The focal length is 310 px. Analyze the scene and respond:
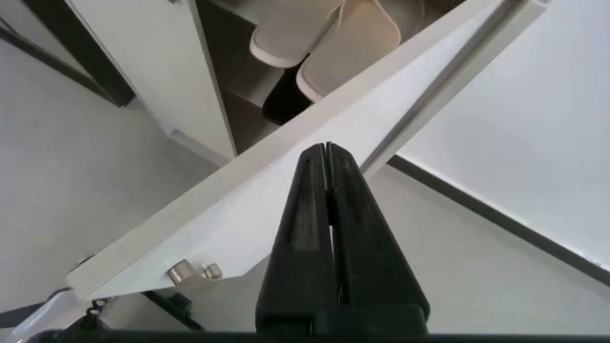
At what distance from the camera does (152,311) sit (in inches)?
32.61

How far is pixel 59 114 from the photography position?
1.02 metres

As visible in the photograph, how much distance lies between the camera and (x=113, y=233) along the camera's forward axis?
0.94m

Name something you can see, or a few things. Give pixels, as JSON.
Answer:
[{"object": "small metal handle", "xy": [191, 272]}, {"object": "white door panel", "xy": [238, 209]}]

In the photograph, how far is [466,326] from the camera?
958 millimetres

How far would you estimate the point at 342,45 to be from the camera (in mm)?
431

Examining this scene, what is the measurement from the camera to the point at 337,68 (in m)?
0.42
